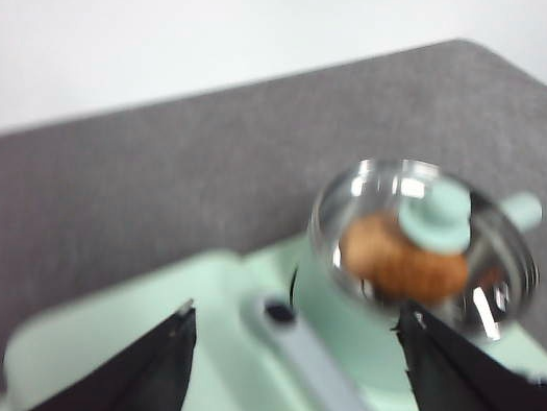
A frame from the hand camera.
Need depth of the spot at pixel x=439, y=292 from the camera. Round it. 32cm
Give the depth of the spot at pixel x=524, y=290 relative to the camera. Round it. 31cm
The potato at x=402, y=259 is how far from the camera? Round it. 33cm
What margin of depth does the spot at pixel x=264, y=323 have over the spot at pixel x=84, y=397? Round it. 20cm
